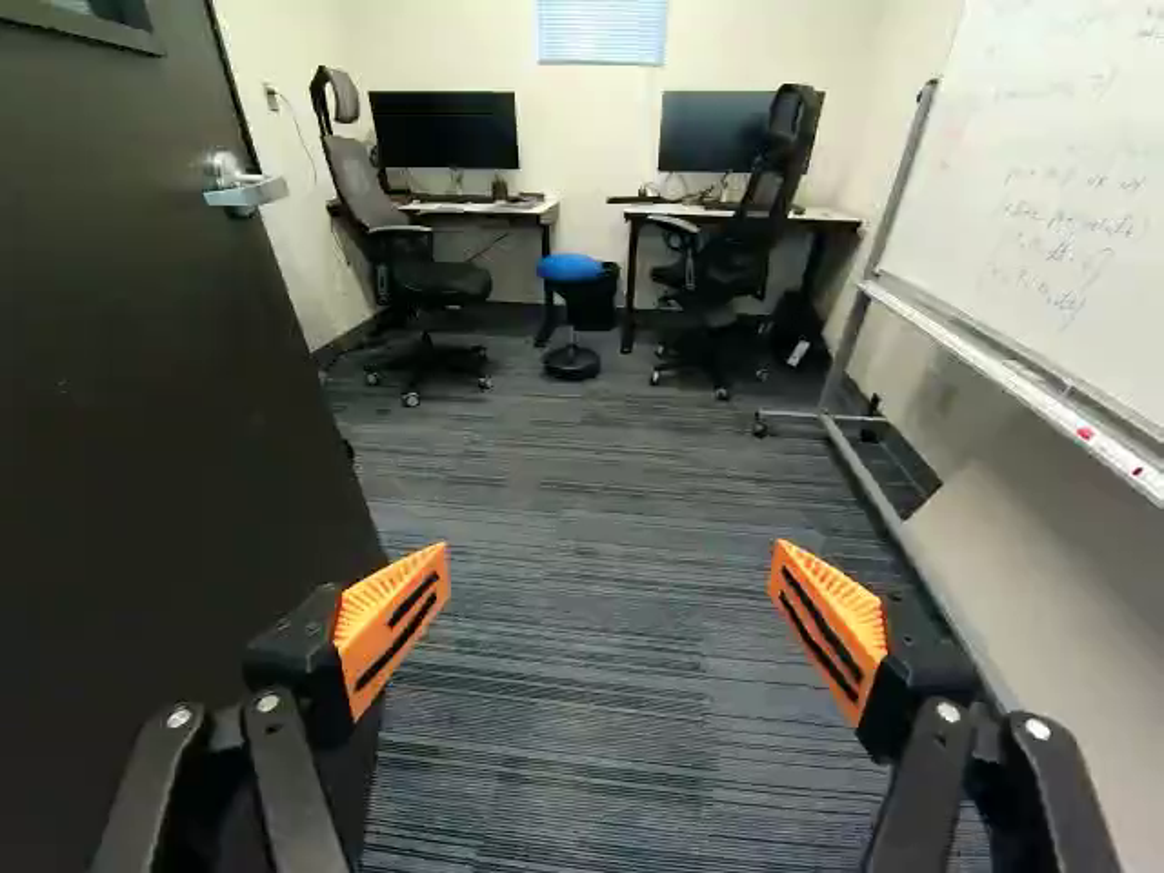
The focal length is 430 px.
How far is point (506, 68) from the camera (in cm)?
243.4
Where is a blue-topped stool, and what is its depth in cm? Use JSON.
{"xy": [571, 266], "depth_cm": 207.0}
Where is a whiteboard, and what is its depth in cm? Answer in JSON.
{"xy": [1053, 199], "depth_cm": 85.5}
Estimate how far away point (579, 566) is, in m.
1.338
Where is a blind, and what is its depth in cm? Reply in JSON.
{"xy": [602, 28], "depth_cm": 230.8}
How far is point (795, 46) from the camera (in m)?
2.281
